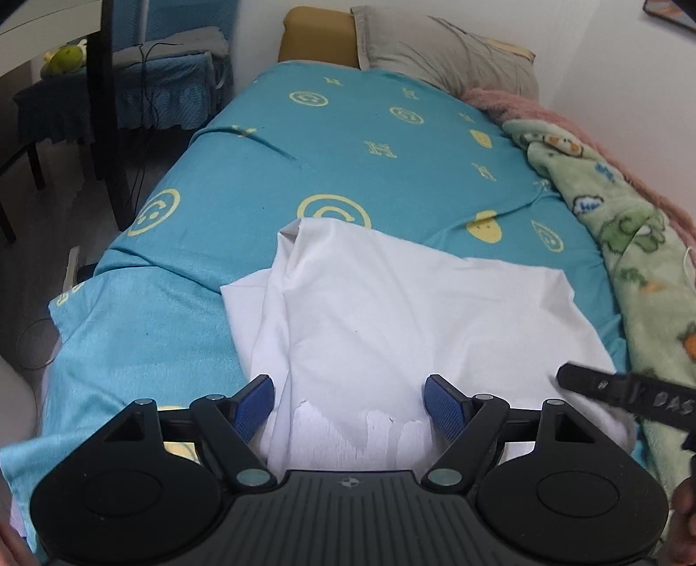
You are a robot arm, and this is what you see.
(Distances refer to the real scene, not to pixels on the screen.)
Euclidean point x=564, y=428–point x=197, y=270: 10 inches
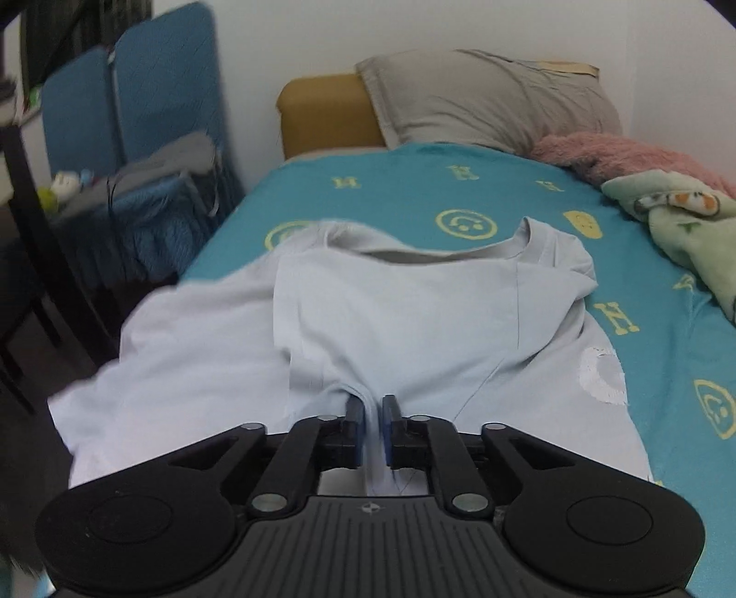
Euclidean point x=615, y=279–point x=104, y=220: 35 inches
